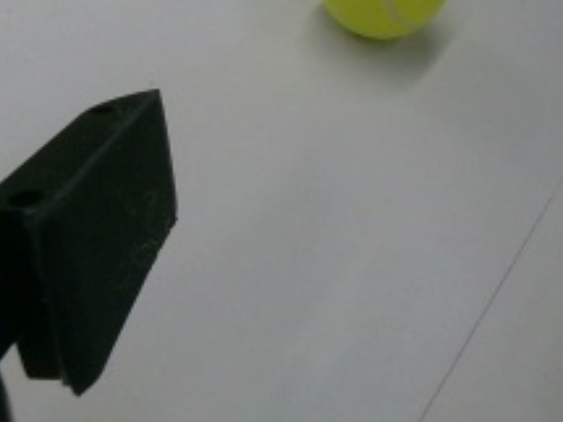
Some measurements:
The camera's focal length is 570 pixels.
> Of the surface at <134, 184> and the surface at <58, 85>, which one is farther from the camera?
surface at <58, 85>
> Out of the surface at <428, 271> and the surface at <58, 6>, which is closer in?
surface at <428, 271>
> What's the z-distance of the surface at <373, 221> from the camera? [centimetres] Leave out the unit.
23
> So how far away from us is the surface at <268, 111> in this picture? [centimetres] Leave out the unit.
25
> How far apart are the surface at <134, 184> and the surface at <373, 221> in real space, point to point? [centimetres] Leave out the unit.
15
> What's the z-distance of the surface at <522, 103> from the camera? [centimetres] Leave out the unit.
27
